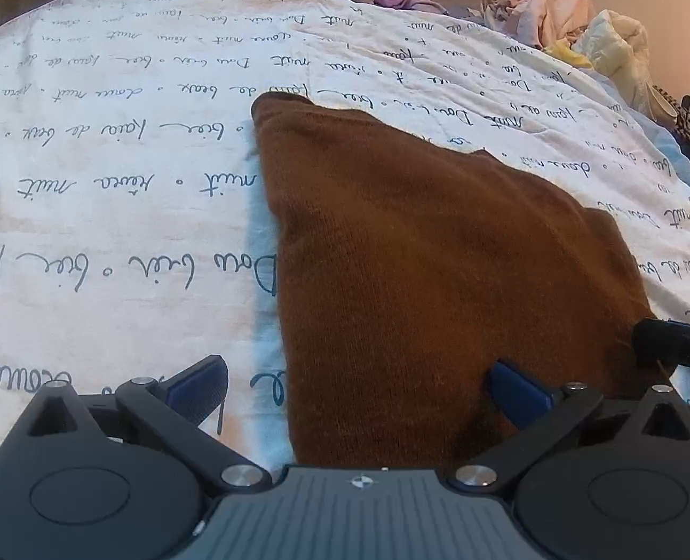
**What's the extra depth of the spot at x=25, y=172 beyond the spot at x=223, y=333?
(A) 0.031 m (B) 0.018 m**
(A) 0.031 m

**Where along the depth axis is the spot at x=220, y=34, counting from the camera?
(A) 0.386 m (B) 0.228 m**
(A) 0.386 m

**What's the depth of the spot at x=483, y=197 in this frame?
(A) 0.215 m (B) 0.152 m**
(A) 0.215 m

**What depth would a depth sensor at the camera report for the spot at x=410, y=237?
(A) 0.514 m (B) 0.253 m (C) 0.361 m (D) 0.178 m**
(D) 0.178 m

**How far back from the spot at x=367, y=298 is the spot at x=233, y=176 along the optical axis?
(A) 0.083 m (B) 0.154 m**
(A) 0.083 m

